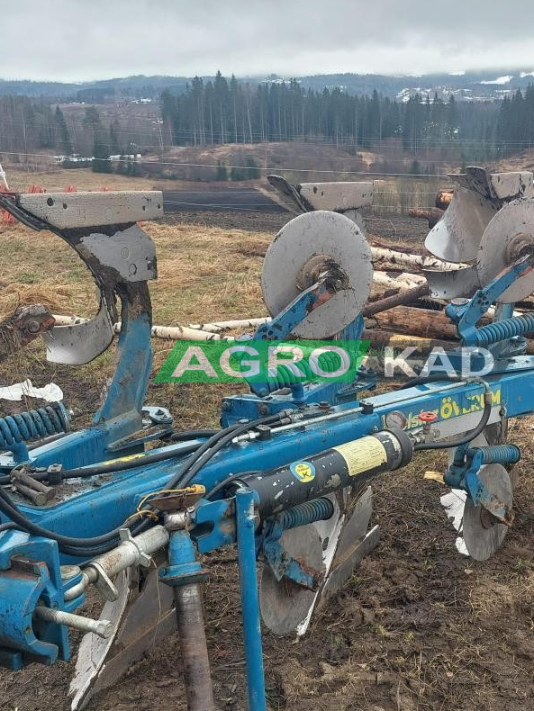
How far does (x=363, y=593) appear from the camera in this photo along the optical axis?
4511mm

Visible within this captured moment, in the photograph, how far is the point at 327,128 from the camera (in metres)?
36.7

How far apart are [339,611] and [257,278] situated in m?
8.53

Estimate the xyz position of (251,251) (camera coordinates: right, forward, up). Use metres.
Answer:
(-0.25, 14.71, 1.79)

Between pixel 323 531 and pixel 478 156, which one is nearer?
pixel 323 531

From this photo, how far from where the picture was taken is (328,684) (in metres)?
3.78

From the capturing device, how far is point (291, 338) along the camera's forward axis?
4.02 m

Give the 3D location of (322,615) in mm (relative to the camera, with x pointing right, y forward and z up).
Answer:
(287, 4318, -1331)

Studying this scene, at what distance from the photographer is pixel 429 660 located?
392 centimetres

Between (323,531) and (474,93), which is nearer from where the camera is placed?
(323,531)

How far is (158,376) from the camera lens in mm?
5592

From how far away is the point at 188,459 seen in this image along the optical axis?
130 inches

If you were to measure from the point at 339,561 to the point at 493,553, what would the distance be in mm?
998

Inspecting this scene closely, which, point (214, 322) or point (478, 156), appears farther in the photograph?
point (478, 156)

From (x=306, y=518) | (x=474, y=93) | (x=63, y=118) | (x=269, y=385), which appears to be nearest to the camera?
(x=306, y=518)

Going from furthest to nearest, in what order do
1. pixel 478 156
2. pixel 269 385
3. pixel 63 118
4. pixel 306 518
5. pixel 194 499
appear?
pixel 63 118 → pixel 478 156 → pixel 269 385 → pixel 306 518 → pixel 194 499

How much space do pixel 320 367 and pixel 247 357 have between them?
393mm

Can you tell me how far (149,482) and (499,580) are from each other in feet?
7.98

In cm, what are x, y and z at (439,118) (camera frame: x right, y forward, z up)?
(749, 3633, 1028)

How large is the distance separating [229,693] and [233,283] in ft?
28.5

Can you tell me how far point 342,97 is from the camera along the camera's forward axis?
123ft

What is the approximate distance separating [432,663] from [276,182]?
7.71 feet

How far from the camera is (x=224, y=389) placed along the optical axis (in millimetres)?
8143
